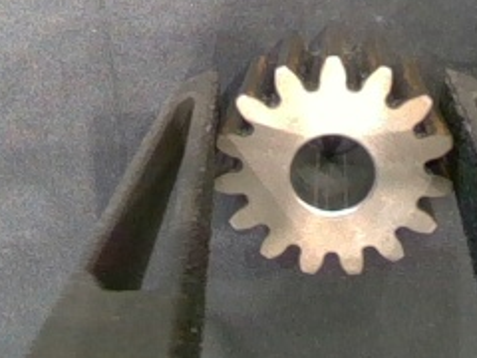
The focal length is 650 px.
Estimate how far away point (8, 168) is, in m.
0.143
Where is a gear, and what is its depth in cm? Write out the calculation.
Pixel: (332, 179)
Endpoints: (330, 252), (339, 55)
Size in pixels = √((339 − 330)² + (252 − 55)²) = 197 px
Real size ≈ 3.6 cm
Depth = focal length × real size ÷ size in pixels = 650 × 3.6 ÷ 197 = 11.9 cm
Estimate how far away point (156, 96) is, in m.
0.133
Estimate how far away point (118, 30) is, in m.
0.129
